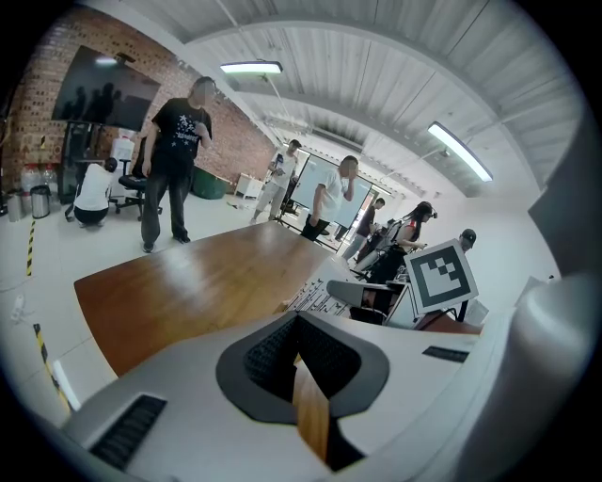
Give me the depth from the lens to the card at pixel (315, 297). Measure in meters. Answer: 0.24
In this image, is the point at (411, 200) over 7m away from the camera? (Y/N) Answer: N.
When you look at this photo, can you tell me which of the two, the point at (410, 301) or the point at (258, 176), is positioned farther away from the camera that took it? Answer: point at (258, 176)
